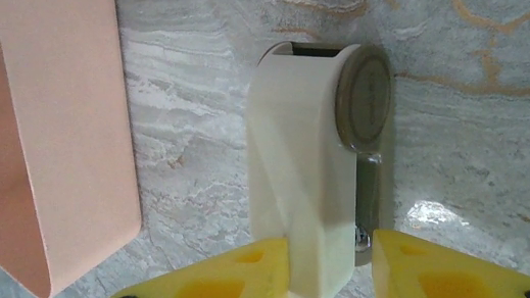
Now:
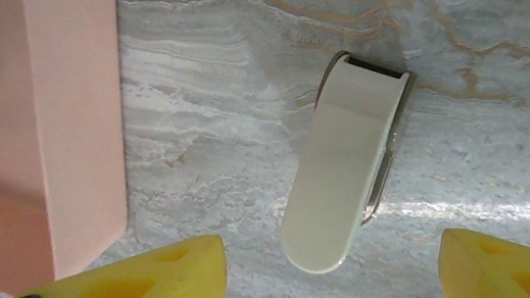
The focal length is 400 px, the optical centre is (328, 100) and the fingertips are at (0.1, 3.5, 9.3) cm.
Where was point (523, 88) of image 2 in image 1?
out of view
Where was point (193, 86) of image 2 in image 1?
[184, 80]
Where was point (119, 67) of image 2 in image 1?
[123, 62]
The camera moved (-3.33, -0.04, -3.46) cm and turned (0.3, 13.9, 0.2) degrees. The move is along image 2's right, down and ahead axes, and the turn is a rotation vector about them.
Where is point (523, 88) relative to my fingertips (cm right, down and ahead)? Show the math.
Same point in image 1: out of view, so can't triangulate
Depth ~ 12.7 cm
Right of the camera = (x - centre x) * depth / focal length = (523 - 328) * 12.7 / 400 = 6.2 cm
Down from the camera = (y - centre y) * depth / focal length = (88 - 100) * 12.7 / 400 = -0.4 cm
From the fingertips = (right, down, depth) - fingertips = (6.2, -0.4, 12.7) - (0.1, 3.5, 9.3) = (6.1, -3.9, 3.4) cm
Is that point where the fingertips would close? no
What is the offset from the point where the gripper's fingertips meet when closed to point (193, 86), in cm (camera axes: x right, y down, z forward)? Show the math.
Same point in image 1: (184, 80)
Lens distortion: small
With the camera's turn undone = (184, 80) rotated by (-0.3, -13.9, -0.2) degrees = (61, 80)
Shift in x = 61 - 193 = -132 px
Pixels from centre = 61 - 328 = -267 px
Depth = (focal length * move right - pixels from centre * move ahead) / shift = (400 * (-3.33) - (-267) * (-3.46)) / (-132) = (-1332 - 923.82) / (-132) = -2255.82 / (-132) = 17.1 cm
Right of the camera = (x - centre x) * depth / focal length = (193 - 328) * 17.1 / 400 = -5.8 cm
Down from the camera = (y - centre y) * depth / focal length = (86 - 100) * 17.1 / 400 = -0.6 cm
From the fingertips = (right, down, depth) - fingertips = (-5.8, -0.6, 17.1) - (0.1, 3.5, 9.3) = (-5.9, -4.1, 7.8) cm
Is that point where the fingertips would close? no
